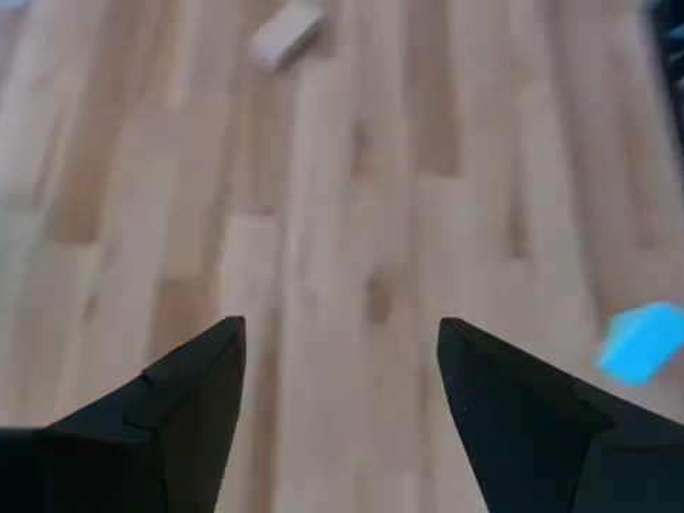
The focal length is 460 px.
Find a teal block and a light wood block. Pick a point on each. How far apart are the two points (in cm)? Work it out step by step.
Teal block: at (650, 342), depth ≈ 29.5 cm
Light wood block: at (285, 34), depth ≈ 36.7 cm
Gap across the image ≈ 33.5 cm
Depth gap = 36.7 − 29.5 = 7.2 cm
Straight-line distance = √(gap across the image² + depth gap²) = √(33.5² + 7.2²) = 34.3 cm
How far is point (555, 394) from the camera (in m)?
0.070
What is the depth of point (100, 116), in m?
0.348
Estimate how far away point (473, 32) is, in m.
0.399
